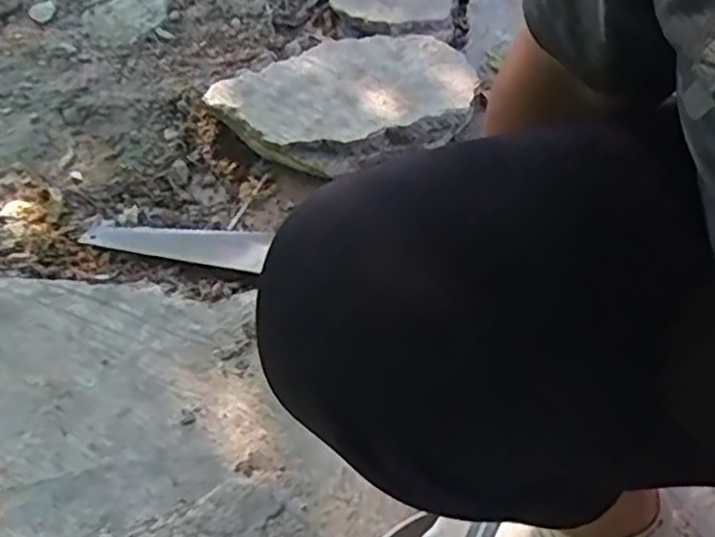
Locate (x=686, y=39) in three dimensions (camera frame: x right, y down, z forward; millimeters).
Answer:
(125, -87, 246)

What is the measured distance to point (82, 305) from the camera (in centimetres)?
82.4

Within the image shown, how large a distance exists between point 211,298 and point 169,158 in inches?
10.20

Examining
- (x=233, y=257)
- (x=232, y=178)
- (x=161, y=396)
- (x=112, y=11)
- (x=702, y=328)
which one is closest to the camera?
(x=702, y=328)

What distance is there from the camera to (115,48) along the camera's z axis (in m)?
1.142

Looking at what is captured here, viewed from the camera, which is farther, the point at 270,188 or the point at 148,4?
the point at 148,4

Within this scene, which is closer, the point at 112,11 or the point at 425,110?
the point at 425,110

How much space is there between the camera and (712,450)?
36.2 cm

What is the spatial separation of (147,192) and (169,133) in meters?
0.104

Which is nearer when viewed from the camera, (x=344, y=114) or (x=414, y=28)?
(x=344, y=114)

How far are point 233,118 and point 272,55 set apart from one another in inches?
8.23

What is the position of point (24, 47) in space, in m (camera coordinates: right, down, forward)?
(-0.546, -0.367, 1.186)

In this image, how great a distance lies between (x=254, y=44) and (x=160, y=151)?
0.896 ft

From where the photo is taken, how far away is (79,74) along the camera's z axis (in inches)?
43.48

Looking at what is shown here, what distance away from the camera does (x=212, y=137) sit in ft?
3.266

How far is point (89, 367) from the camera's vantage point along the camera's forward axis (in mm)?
776

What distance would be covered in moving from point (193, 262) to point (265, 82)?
294 mm

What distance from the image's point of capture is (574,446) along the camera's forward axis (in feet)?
1.209

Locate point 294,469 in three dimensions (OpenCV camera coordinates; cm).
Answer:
(-6.2, 20.1, 69.5)

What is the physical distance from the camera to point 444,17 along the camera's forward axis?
43.78 inches

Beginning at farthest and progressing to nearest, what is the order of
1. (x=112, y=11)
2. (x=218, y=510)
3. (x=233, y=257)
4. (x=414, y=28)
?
(x=112, y=11), (x=414, y=28), (x=233, y=257), (x=218, y=510)

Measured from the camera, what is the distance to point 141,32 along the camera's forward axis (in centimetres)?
116.9
